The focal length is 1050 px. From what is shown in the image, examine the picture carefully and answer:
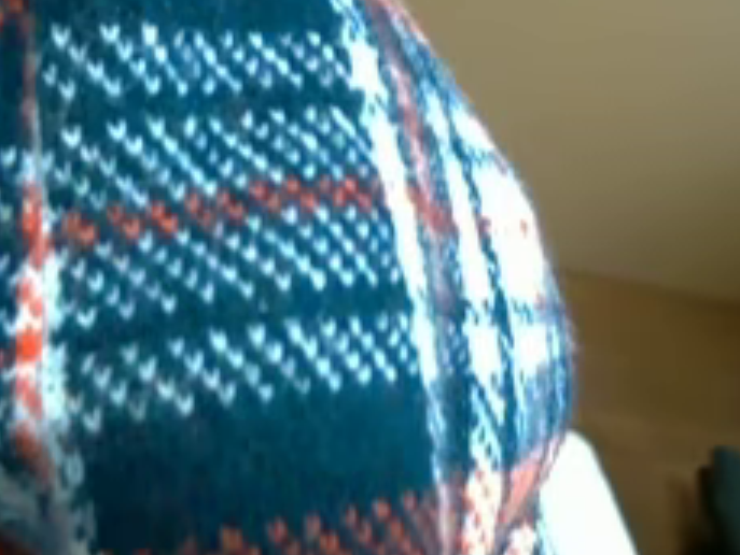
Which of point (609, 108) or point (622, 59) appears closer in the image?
point (622, 59)

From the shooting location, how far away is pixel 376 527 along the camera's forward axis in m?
0.07

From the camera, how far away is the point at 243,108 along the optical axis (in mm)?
65

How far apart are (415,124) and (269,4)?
0.042ft

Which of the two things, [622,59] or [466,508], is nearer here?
[466,508]

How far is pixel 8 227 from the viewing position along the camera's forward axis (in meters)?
0.06

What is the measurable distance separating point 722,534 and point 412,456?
504 millimetres

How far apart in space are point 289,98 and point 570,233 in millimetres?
598

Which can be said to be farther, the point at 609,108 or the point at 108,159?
the point at 609,108

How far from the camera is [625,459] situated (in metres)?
0.61

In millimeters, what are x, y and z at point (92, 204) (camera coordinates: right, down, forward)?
(-17, -4, 62)

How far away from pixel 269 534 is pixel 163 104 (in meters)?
0.03

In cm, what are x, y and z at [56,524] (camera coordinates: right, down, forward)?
(-1.9, 1.5, 6.3)

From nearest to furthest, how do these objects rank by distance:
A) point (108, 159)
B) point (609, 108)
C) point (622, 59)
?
1. point (108, 159)
2. point (622, 59)
3. point (609, 108)

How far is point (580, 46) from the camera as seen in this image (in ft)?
1.55

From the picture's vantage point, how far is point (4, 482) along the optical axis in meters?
0.06

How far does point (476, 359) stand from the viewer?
0.07 m

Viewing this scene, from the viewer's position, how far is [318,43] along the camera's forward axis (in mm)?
68

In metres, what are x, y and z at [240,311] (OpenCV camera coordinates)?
(-0.008, 0.002, 0.064)

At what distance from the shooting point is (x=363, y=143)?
0.223 ft

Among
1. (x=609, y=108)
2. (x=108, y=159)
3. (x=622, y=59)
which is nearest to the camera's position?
(x=108, y=159)
